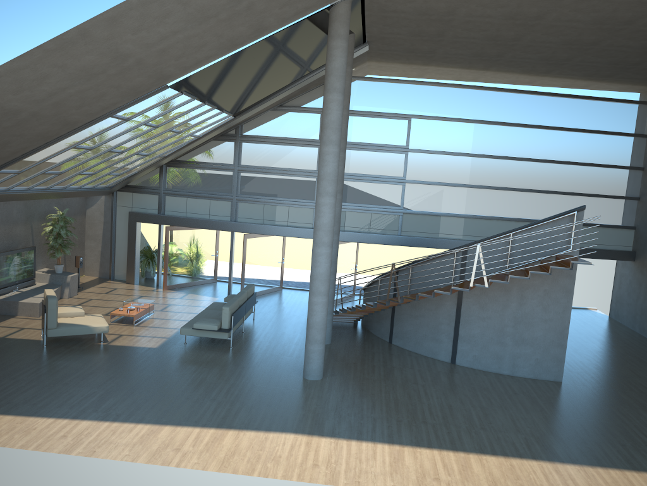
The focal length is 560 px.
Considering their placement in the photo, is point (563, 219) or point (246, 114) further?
point (246, 114)

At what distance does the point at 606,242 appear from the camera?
55.9ft

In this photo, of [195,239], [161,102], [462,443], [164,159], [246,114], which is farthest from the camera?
[195,239]

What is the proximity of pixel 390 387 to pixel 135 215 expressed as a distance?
10.5 metres

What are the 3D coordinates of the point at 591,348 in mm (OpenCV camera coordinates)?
(6831, 2679, 14271)

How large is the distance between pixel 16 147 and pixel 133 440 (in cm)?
569

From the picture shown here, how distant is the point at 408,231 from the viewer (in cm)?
1654

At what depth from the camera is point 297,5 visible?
916 centimetres

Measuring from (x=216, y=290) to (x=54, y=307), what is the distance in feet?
22.3

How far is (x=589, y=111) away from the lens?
1652 centimetres

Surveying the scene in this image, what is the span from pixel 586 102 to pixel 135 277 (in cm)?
1465

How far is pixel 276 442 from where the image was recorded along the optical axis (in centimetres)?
804

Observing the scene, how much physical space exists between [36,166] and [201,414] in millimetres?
6453

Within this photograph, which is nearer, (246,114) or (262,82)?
(262,82)

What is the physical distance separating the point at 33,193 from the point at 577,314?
16.3 metres

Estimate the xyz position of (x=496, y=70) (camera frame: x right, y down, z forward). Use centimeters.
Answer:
(487, -483, 1573)

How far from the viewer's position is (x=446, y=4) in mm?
10295

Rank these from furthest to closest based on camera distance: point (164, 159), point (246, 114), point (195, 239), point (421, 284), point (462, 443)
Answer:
point (195, 239), point (164, 159), point (246, 114), point (421, 284), point (462, 443)

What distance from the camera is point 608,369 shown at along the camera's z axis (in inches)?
497

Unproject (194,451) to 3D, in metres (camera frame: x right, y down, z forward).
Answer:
(-1.75, 2.82, 7.60)

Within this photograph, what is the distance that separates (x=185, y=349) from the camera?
11.8 meters

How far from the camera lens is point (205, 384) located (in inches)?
393

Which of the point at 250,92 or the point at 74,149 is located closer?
the point at 74,149
